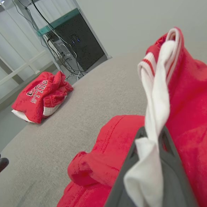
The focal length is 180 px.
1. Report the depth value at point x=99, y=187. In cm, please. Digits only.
17.7
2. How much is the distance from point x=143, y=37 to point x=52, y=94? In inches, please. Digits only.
20.4
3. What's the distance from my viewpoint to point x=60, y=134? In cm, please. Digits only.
32.6
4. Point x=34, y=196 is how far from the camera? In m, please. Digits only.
0.249
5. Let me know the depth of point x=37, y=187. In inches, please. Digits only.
10.2
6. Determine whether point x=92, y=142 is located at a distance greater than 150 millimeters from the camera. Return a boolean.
True
